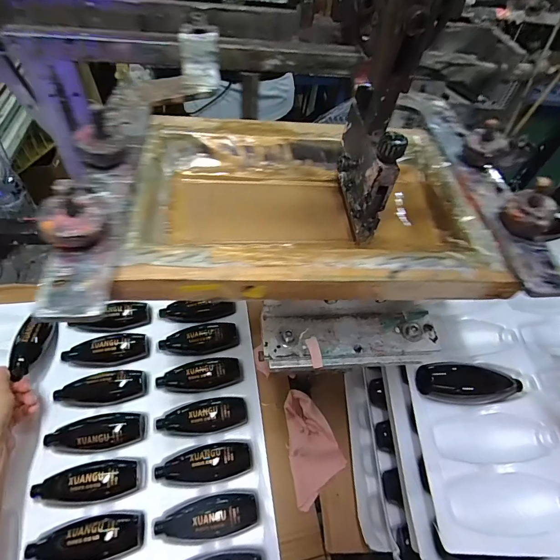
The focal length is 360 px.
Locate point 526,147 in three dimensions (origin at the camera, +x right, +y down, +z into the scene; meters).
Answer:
(0.265, -0.143, 0.392)

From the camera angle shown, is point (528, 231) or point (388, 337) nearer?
point (528, 231)

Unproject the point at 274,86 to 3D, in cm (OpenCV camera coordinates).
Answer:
(-1.9, -64.1, 121.1)

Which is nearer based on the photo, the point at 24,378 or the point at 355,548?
the point at 355,548

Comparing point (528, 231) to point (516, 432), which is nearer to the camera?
point (528, 231)

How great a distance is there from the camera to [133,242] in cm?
21.3

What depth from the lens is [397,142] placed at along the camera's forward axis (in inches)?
7.73

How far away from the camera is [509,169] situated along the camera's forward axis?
64.5cm

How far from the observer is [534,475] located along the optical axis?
0.319 metres

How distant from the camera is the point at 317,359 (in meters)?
0.274

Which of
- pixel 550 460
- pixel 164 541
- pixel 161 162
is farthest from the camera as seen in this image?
pixel 164 541

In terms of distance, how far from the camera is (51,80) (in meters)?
0.367

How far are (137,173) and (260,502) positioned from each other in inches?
13.84

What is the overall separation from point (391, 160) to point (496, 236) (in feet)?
0.316

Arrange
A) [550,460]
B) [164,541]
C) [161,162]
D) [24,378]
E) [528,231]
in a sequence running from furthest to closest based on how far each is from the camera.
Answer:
[24,378] > [164,541] > [550,460] > [161,162] > [528,231]

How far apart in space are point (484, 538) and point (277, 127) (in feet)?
1.215

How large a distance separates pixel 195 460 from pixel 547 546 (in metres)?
0.320

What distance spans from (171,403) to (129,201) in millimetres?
294

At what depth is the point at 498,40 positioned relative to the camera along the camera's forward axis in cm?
35.4

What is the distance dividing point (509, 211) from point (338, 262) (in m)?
0.117

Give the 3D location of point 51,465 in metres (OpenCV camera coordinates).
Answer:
(-0.250, 0.202, 0.398)

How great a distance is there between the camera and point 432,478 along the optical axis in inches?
12.40

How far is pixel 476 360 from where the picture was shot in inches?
15.17
